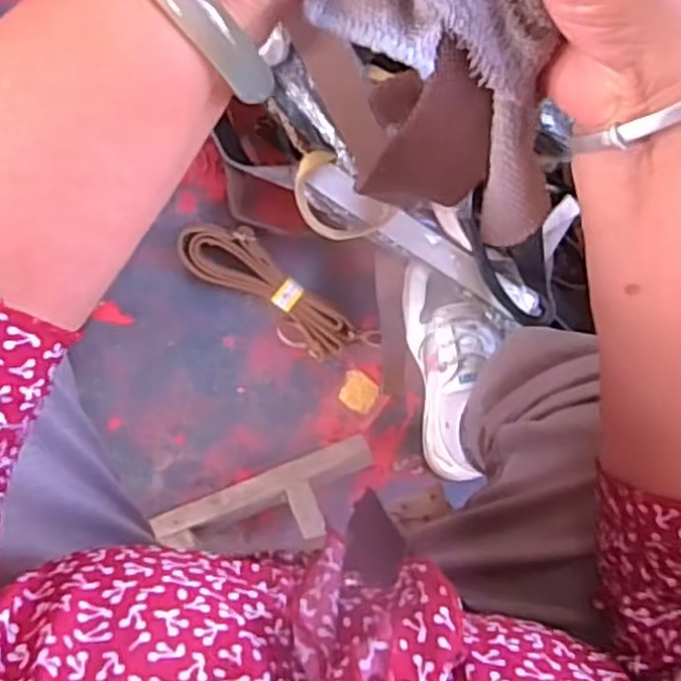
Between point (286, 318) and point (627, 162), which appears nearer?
point (627, 162)

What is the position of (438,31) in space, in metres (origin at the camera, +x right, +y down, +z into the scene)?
(0.029, -0.093, 0.235)

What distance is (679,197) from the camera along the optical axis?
25.4 cm

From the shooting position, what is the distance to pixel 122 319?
787 mm

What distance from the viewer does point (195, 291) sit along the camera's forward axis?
791 millimetres

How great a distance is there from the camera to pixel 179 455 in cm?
80.7

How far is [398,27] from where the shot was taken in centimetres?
23.5

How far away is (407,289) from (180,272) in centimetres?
23.0

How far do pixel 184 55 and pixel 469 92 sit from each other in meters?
0.095

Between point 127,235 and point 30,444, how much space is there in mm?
152

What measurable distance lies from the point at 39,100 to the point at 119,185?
1.39 inches

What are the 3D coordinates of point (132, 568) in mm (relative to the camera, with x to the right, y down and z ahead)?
(-79, 86, 301)

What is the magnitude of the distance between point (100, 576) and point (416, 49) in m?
0.217

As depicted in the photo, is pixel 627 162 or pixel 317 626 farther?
pixel 317 626

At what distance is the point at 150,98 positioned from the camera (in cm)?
23.1

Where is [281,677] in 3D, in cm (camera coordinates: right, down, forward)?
(-2.0, 11.6, 27.4)

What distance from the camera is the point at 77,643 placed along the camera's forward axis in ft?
0.866

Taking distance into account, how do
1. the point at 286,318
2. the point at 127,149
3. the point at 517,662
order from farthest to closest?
1. the point at 286,318
2. the point at 517,662
3. the point at 127,149

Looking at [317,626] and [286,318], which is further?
[286,318]

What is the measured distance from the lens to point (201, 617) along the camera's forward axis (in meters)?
0.281

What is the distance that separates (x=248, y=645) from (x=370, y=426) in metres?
0.556

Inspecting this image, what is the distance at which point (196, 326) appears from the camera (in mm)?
794

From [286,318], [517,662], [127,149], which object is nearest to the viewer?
[127,149]
